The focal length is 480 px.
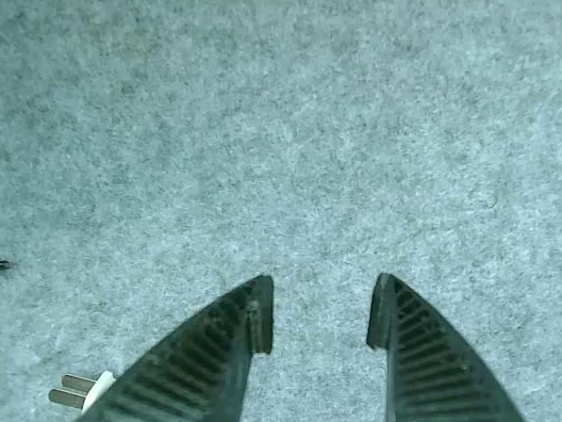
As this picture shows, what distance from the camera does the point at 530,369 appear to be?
207mm

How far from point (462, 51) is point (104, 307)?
18.3cm

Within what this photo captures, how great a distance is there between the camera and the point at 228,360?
0.319ft

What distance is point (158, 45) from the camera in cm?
19.3

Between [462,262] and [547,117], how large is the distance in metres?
0.07

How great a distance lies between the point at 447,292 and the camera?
20.4 centimetres

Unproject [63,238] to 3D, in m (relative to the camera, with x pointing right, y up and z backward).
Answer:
(-0.091, -0.011, -0.207)

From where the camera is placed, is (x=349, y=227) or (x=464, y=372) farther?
(x=349, y=227)

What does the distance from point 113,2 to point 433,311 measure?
16.6cm

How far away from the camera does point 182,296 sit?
0.21 m

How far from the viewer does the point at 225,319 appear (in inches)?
4.32

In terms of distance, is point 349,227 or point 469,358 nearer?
point 469,358

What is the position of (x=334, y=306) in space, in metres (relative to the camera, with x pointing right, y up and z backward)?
(0.023, -0.041, -0.208)

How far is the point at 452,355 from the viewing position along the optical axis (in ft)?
0.32

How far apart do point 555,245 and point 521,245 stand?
0.01m

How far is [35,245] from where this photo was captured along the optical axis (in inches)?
8.20

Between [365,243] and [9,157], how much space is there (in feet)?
0.50

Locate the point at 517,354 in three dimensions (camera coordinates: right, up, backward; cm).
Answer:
(10.3, -6.3, -20.6)

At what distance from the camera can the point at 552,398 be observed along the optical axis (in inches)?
8.20

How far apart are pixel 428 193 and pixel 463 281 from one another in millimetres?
42
